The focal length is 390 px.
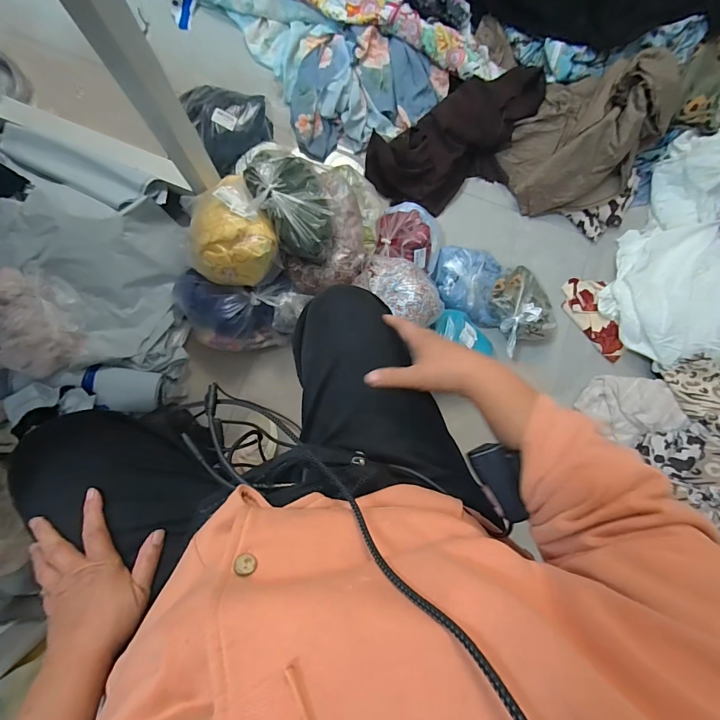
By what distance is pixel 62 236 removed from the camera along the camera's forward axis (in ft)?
2.691

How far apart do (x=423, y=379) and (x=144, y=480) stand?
0.353 metres

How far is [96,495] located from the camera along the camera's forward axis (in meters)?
0.433

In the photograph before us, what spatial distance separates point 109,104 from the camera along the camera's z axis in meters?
1.035

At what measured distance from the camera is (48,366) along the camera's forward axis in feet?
2.692

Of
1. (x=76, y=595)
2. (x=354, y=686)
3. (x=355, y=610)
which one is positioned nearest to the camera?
(x=354, y=686)

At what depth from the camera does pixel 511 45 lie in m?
0.983

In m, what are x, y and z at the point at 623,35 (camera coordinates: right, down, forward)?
(0.621, -0.761, 0.904)

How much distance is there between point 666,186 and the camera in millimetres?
1020

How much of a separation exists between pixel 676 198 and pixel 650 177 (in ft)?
0.290

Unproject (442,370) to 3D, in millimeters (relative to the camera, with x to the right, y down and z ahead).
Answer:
(86, 10, 393)

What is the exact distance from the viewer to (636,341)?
0.981m

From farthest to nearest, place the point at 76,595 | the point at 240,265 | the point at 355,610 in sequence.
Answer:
the point at 240,265 > the point at 76,595 > the point at 355,610

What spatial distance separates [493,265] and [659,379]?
52.0 cm

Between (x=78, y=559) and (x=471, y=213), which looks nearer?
(x=78, y=559)

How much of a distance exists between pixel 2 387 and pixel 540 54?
1.455m

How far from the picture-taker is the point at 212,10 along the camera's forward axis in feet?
3.246

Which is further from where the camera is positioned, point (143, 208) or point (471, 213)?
point (471, 213)

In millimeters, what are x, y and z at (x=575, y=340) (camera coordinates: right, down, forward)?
(579, -52, 1021)

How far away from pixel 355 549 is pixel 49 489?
0.375 meters

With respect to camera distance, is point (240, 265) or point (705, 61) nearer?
point (240, 265)

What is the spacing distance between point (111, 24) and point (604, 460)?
0.714 m

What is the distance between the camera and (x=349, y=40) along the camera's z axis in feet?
3.117
